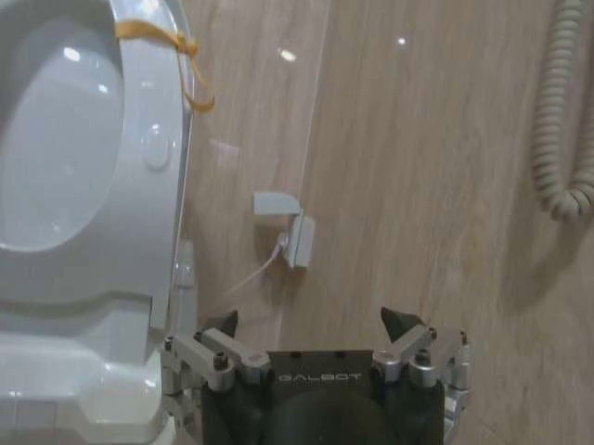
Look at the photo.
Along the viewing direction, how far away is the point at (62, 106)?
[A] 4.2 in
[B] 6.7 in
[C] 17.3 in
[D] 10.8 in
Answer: [C] 17.3 in
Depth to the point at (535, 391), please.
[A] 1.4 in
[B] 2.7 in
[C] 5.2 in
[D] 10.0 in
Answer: [D] 10.0 in
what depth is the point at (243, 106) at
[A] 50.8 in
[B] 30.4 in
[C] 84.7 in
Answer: [B] 30.4 in
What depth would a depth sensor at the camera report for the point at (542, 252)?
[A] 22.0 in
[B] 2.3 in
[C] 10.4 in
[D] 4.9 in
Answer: [C] 10.4 in
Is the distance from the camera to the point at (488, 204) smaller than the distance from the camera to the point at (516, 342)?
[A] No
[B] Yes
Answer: [A] No
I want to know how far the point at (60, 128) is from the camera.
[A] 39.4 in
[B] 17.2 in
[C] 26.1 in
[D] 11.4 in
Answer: [B] 17.2 in
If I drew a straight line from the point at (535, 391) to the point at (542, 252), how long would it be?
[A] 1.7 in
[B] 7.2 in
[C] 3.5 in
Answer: [C] 3.5 in
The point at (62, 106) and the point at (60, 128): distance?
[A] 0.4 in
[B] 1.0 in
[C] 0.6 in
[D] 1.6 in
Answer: [B] 1.0 in
